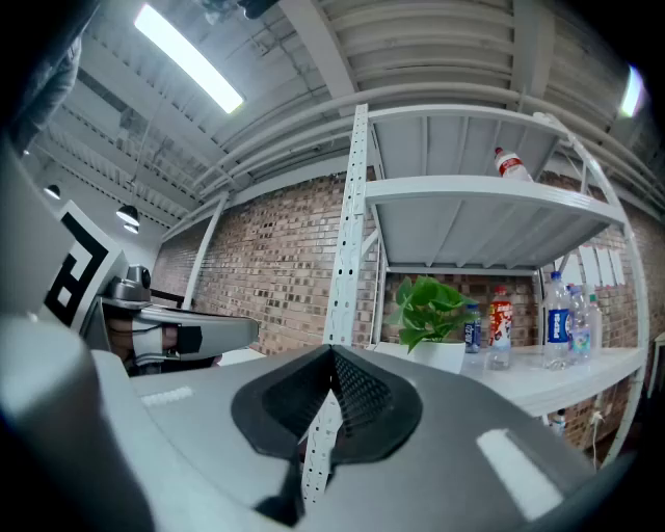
Operator: What's the distance to point 234,313 from the camera position (metres)? Answer in a sentence.
Robot: From the lens, point 234,313 is about 1.25 m away.
Operator: Say the depth of point 247,201. In metres, please. Answer in a sentence.
Robot: By my estimate, point 247,201 is 1.80 m from the camera.
Operator: Which one is deeper in the image, point 245,309 or point 455,147? Answer in a sentence.
Robot: Of point 455,147 and point 245,309, the one with the larger depth is point 245,309.
Operator: camera to point 222,313 distance pls
In metres, please. Answer in a sentence.
Robot: The picture puts point 222,313 at a depth of 1.32 m.
Operator: I want to know how far point 323,149 is from the camera. In metres, please. Answer in a sentence.
Robot: The picture puts point 323,149 at a depth of 1.68 m.
Operator: Find the depth of point 345,167. In metres, please. Answer in a sentence.
Robot: Relative to the camera, point 345,167 sits at a depth of 1.31 m.
Operator: Kindly provide the distance between point 455,147 and point 245,309. In metres, please. Answer in a sentence.
Robot: Going straight from point 455,147 to point 245,309 covers 1.74 m.
